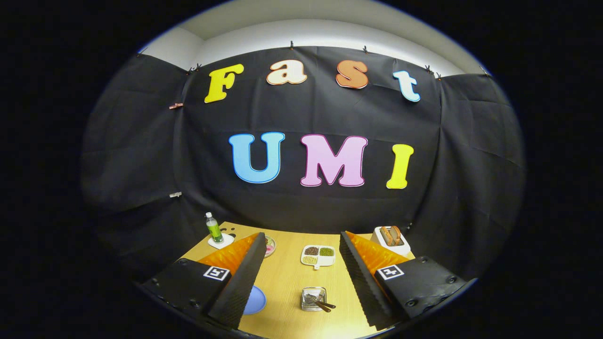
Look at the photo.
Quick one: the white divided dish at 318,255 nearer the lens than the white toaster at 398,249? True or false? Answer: false
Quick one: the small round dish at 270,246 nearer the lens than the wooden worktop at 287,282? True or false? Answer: false
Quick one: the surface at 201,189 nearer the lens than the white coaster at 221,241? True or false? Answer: false
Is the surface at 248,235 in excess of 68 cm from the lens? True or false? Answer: true
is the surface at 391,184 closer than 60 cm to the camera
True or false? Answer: false
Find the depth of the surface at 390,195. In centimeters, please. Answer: 82.8 cm
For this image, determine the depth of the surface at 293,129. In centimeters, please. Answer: 77.9 cm
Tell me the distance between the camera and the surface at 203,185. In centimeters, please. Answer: 93.5 cm
